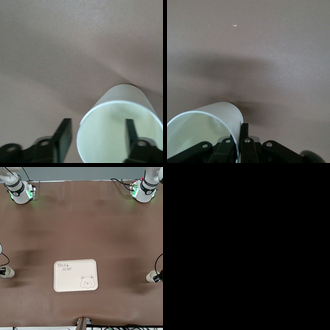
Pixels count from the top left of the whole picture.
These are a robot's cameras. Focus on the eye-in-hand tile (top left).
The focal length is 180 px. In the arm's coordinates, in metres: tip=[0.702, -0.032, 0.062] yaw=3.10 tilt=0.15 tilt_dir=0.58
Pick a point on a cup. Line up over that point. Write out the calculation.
Cup: at (121, 110)
Spot straight below the gripper: (106, 106)
Gap right in the image ≈ 0.019 m
Gap up in the image ≈ -0.006 m
Image right, in the arm's axes = (cos(yaw), sin(yaw)) = (cos(3.10), sin(3.10)) = (-0.999, 0.042)
Image up, in the arm's axes = (-sin(yaw), cos(yaw)) = (-0.042, -0.999)
Move = gap right × image right + gap up × image up = 0.019 × (-0.999, 0.042) + (-0.006) × (-0.042, -0.999) = (-0.019, 0.007) m
Goal = tip + move = (0.702, -0.032) + (-0.019, 0.007) = (0.683, -0.025) m
Length of the move = √((-0.019)² + 0.007²) = 0.02025 m
Lined up already (within 0.02 m)? 0.02025 ≥ 0.02, so no
